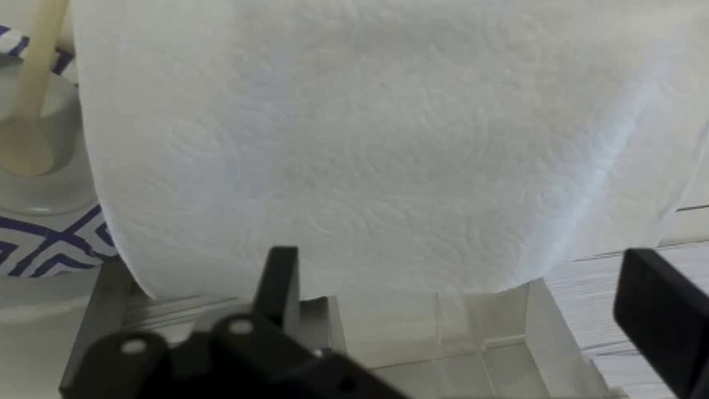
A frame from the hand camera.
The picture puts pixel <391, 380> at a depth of 47.5 centimetres.
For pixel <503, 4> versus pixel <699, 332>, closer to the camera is pixel <699, 332>.
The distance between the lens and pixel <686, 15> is 24.0 centimetres.
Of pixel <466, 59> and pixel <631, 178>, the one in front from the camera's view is pixel <466, 59>.
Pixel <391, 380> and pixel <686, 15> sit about 33.7 centimetres from each other.
